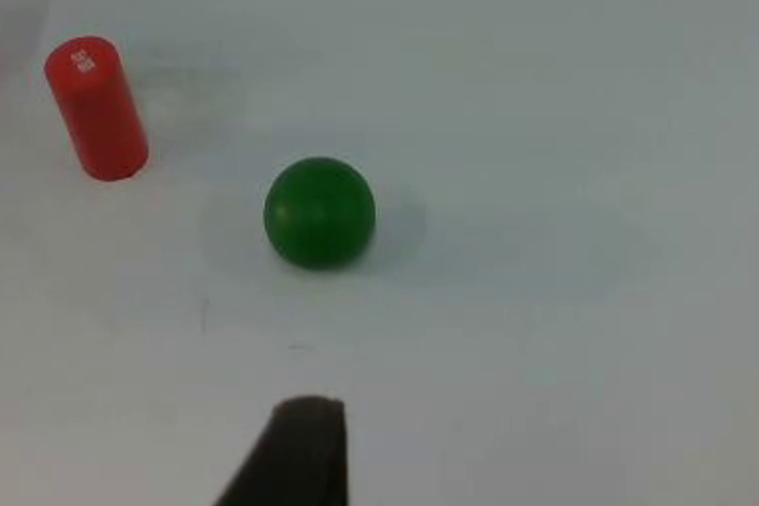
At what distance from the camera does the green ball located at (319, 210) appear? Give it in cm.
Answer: Approx. 45.6 centimetres.
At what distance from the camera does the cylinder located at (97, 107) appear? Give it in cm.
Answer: Approx. 47.6 centimetres.
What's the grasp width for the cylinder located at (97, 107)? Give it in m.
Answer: Approx. 0.029 metres.
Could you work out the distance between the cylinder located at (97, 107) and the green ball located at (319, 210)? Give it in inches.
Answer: Approx. 3.9 inches.
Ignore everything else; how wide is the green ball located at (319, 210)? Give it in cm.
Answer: Approx. 4.3 centimetres.
